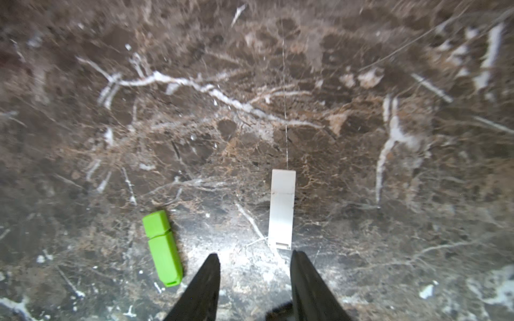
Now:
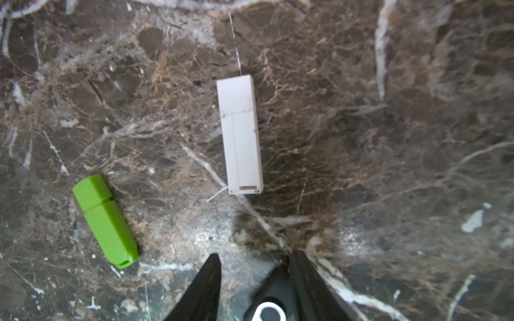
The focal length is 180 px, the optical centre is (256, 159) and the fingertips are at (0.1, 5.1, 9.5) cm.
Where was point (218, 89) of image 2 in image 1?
[273, 174]
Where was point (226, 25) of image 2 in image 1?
[283, 133]
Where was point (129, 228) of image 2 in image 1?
[179, 255]
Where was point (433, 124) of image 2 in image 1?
[406, 225]
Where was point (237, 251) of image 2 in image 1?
[263, 286]
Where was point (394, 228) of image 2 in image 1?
[376, 288]
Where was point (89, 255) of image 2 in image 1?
[136, 270]
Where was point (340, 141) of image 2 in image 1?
[347, 223]
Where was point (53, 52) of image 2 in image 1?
[148, 115]
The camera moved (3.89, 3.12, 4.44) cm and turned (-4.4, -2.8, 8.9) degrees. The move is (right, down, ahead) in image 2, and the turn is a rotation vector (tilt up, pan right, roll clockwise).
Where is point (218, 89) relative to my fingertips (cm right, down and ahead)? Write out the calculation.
In image 1: (273, 174)
Lens distortion: small, but non-square pixels can throw off triangulation
Estimated depth ≈ 9.1 cm
Right of the camera ≈ -1.9 cm
Down from the camera ≈ -3.3 cm
From the fingertips = (right, down, depth) - fingertips = (-1.9, -3.3, 9.1) - (0.1, 5.1, 9.5) = (-2.0, -8.4, -0.4) cm
Between the fingers? no
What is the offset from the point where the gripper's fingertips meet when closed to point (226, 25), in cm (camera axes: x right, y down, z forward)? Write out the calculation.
In image 1: (283, 133)
Lens distortion: small
Without the rotation = (283, 133) rotated by (4.4, 2.8, -8.9) degrees = (287, 114)
Parallax in y = 114 - 25 = 89 px
Pixels from centre = 114 - 159 = -45 px
Depth = (focal length · move down - pixels from centre · move ahead) / parallax = (180 · 3.12 - (-45) · 4.44) / 89 = (561.6 - (-199.8)) / 89 = 761.4 / 89 = 8.6 cm
Right of the camera ≈ -1.4 cm
Down from the camera ≈ -6.0 cm
From the fingertips = (right, down, depth) - fingertips = (-1.4, -6.0, 8.6) - (0.1, 5.1, 9.5) = (-1.5, -11.1, -0.9) cm
Between the fingers? no
